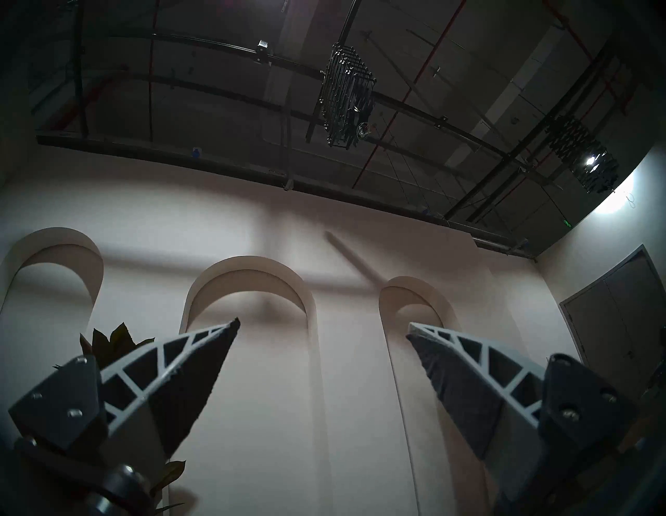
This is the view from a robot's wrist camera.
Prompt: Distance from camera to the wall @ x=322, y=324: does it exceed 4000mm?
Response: Nope.

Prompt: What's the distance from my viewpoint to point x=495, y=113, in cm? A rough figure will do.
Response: Around 378cm.

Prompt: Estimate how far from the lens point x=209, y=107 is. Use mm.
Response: Around 3216mm.

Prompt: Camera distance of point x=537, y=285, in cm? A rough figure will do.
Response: Around 344cm.

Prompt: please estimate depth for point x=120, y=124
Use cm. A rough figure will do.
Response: Around 306cm.

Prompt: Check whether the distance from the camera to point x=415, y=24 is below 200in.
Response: Yep.

